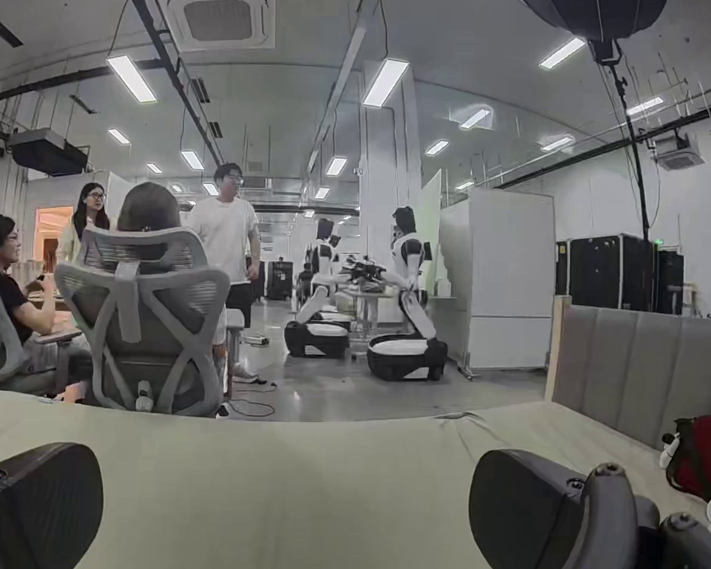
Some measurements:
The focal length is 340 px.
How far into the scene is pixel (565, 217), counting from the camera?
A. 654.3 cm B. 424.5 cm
A. 654.3 cm

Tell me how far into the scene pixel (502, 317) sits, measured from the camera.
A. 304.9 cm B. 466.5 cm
A. 304.9 cm

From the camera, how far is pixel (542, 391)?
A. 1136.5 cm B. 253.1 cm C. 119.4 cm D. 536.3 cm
B. 253.1 cm

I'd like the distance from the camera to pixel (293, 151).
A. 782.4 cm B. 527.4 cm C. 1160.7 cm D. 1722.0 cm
A. 782.4 cm

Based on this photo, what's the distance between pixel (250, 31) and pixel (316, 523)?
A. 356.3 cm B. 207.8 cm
A. 356.3 cm

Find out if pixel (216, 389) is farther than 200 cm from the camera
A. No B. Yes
A. No

